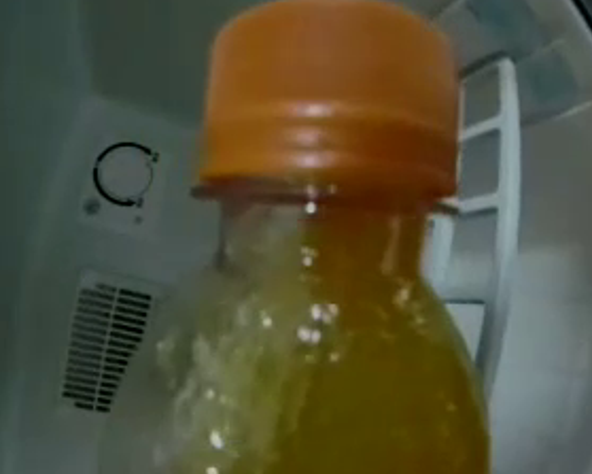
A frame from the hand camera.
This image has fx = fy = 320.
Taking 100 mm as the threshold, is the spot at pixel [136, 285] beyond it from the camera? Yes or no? Yes.
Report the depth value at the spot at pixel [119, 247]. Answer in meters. About 0.208 m.
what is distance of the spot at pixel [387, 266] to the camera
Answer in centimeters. About 5.4 cm.
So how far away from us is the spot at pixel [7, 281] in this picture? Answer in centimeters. About 15.5 cm.
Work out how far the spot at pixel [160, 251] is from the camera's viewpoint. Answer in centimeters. About 22.1 cm.
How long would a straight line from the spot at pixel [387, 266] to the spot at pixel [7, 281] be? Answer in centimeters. About 21.8 cm.
